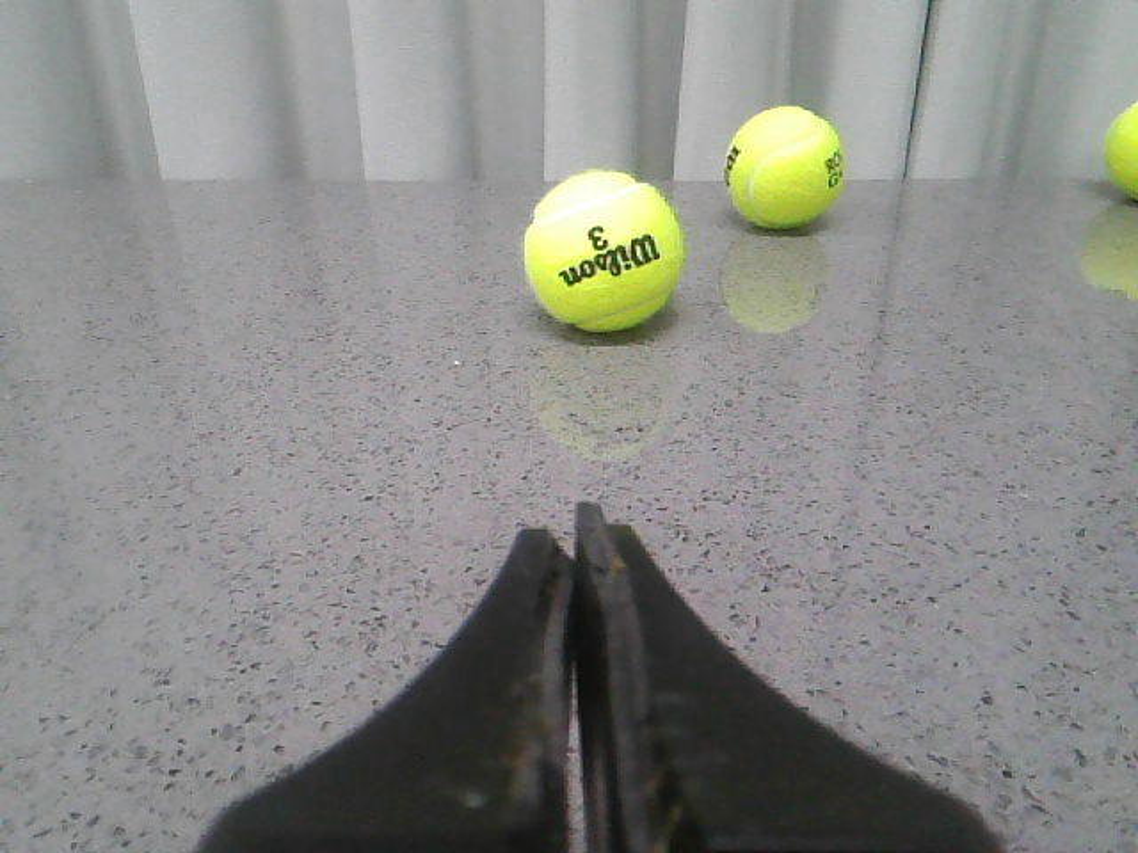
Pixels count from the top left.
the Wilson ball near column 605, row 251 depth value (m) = 0.357
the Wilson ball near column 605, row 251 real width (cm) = 6.9
